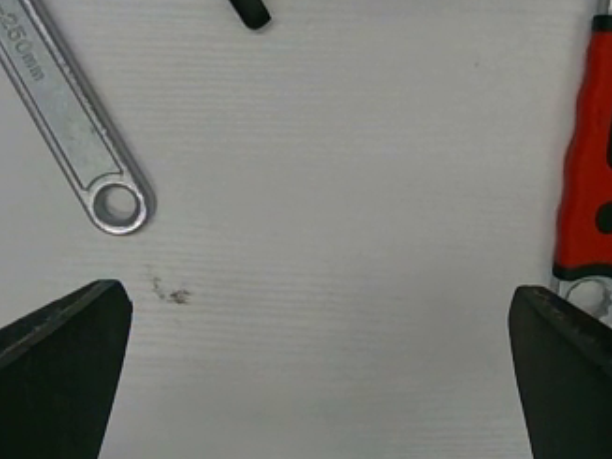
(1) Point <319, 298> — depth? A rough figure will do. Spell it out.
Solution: thirty-one centimetres
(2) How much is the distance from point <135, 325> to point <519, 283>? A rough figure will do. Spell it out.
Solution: seventeen centimetres
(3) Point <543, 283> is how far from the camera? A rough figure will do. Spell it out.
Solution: thirty-one centimetres
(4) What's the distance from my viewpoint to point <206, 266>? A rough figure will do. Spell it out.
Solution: thirty-one centimetres
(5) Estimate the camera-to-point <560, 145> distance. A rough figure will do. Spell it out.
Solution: twenty-nine centimetres
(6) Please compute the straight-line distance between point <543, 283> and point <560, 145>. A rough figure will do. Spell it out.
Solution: six centimetres
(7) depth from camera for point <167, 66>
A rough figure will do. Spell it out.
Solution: twenty-nine centimetres
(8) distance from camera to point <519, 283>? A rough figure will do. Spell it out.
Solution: thirty-one centimetres
